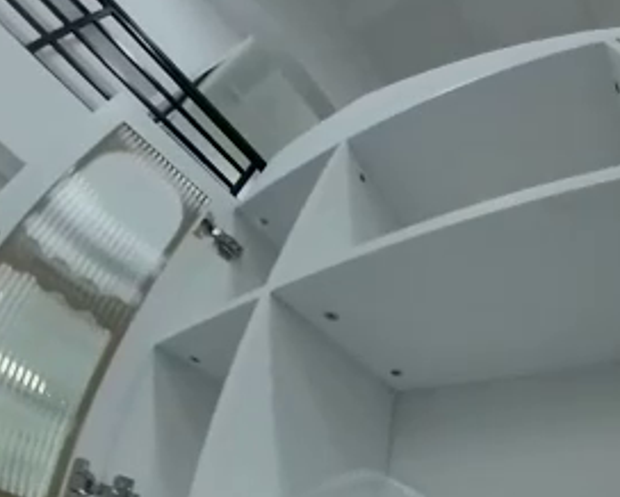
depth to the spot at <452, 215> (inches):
9.7
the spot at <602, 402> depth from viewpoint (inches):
9.7
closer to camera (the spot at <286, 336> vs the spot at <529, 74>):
spot at <286, 336>
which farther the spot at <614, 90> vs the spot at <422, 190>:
spot at <422, 190>
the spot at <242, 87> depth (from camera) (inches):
178.8
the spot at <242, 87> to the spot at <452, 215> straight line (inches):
189.8
